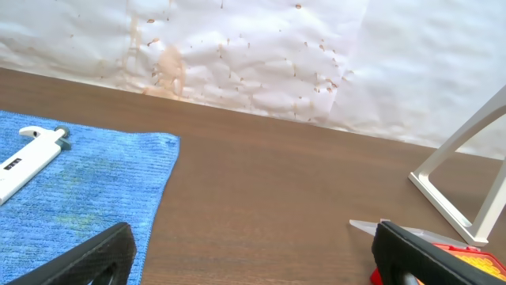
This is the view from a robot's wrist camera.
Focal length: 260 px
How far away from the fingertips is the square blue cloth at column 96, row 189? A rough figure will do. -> The separation between the fingertips and the square blue cloth at column 96, row 189 measures 29 cm.
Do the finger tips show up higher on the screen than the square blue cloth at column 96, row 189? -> No.
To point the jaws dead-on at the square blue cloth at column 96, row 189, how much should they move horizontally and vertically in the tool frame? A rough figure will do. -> To line the gripper up with the square blue cloth at column 96, row 189 in its own frame, it should move 20 cm left and 12 cm down.
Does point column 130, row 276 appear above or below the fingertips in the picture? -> In the picture, point column 130, row 276 is below the fingertips.
